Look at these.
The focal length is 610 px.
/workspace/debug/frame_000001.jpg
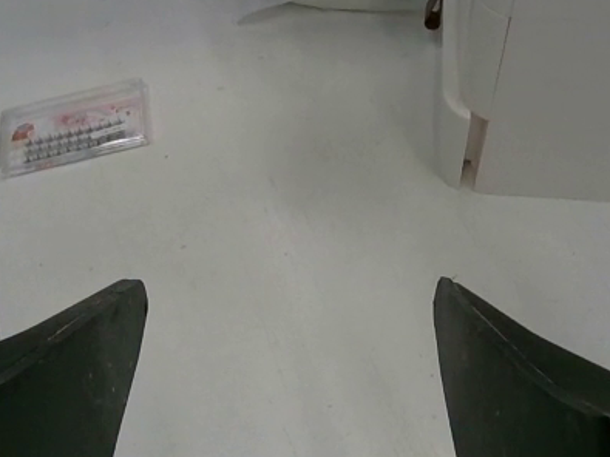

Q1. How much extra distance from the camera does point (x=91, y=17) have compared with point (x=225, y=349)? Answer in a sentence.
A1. The gap is 17.4 centimeters.

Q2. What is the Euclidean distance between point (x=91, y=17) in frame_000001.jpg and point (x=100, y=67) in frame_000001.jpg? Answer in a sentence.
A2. I get 6.8 centimeters.

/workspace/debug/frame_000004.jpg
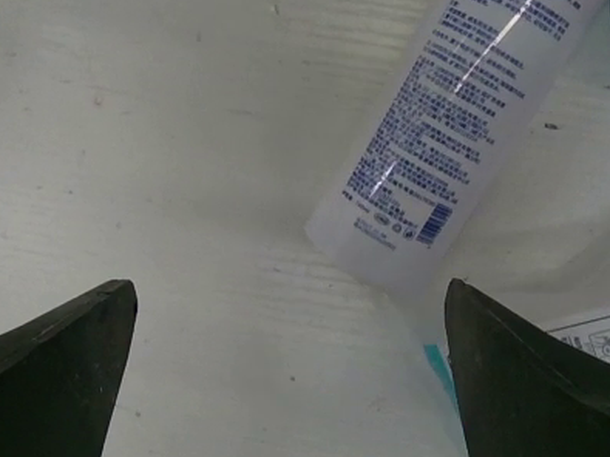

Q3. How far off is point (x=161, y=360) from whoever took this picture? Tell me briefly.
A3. Roughly 25.2 centimeters from the viewpoint.

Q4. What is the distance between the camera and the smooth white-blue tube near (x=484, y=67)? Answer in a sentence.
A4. I'd estimate 16.1 centimeters.

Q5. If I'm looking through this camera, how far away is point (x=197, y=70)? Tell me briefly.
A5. Maybe 22.1 centimeters.

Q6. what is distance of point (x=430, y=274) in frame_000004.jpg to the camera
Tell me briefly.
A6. About 18.7 centimeters from the camera.

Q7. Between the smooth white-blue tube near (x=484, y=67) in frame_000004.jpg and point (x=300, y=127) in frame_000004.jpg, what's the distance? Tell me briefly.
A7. Somewhere around 7.6 centimeters.

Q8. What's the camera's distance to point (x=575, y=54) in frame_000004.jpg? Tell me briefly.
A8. Depth: 19.4 centimeters.

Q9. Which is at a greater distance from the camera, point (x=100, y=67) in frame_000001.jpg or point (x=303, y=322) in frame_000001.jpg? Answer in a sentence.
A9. Point (x=100, y=67) in frame_000001.jpg is the farther one.

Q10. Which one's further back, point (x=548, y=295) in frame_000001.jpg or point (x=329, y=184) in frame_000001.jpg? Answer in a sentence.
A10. That's point (x=329, y=184) in frame_000001.jpg.

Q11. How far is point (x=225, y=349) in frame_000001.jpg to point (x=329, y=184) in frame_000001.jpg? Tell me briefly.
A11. Around 13.7 centimeters.

